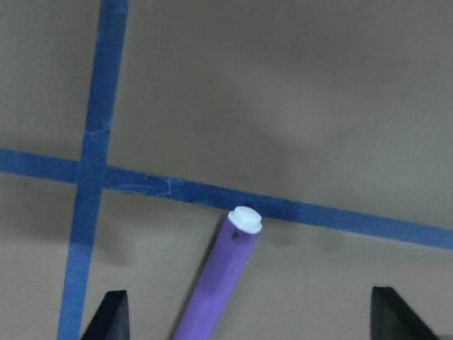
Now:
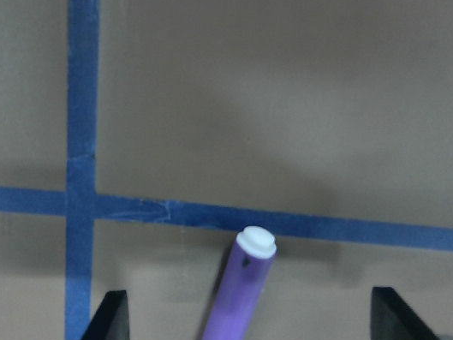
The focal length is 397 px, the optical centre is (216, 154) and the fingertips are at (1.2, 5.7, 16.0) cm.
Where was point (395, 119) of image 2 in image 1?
[372, 124]
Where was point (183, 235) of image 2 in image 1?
[180, 210]
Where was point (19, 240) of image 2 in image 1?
[31, 202]
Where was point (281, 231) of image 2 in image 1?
[266, 212]
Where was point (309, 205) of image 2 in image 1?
[293, 192]
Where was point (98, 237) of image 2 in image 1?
[103, 206]
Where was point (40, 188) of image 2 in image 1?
[57, 157]
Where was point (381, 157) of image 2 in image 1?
[358, 156]
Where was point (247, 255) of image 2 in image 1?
[237, 230]
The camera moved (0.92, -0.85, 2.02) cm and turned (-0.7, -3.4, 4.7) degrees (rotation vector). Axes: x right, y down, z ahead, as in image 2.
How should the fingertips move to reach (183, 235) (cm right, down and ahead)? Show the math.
In image 1: (180, 210)
Lens distortion: small
With the camera's turn undone = (180, 210) rotated by (0.7, 3.4, -4.7) degrees = (208, 207)
Shift in y = 207 - 235 = -28 px
Pixels from centre = 207 - 154 = 53 px
Depth = (focal length · move down - pixels from centre · move ahead) / shift = (397 · (-0.85) - 53 · 2.02) / (-28) = (-337.45 - 107.06) / (-28) = -444.51 / (-28) = 15.9 cm
Right of the camera = (x - centre x) · depth / focal length = (183 - 216) · 15.9 / 397 = -1.3 cm
Down from the camera = (y - centre y) · depth / focal length = (235 - 154) · 15.9 / 397 = 3.2 cm
From the fingertips = (right, down, depth) - fingertips = (-1.3, 3.2, 15.9) - (1.2, 5.7, 16.0) = (-2.5, -2.5, -0.1) cm
Would closing now pinch that exact spot? no
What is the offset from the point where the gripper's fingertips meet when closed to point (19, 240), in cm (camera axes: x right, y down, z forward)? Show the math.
In image 1: (31, 202)
Lens distortion: small
With the camera's turn undone = (31, 202) rotated by (0.7, 3.4, -4.7) degrees = (63, 210)
Shift in x = 63 - 19 = 44 px
Pixels from centre = 63 - 216 = -153 px
Depth = (focal length · move right - pixels from centre · move ahead) / shift = (397 · 0.92 - (-153) · 2.02) / 44 = (365.24 - (-309.06)) / 44 = 674.3 / 44 = 15.3 cm
Right of the camera = (x - centre x) · depth / focal length = (19 - 216) · 15.3 / 397 = -7.6 cm
Down from the camera = (y - centre y) · depth / focal length = (240 - 154) · 15.3 / 397 = 3.3 cm
From the fingertips = (right, down, depth) - fingertips = (-7.6, 3.3, 15.3) - (1.2, 5.7, 16.0) = (-8.8, -2.4, -0.7) cm
Would closing now pinch that exact spot? no
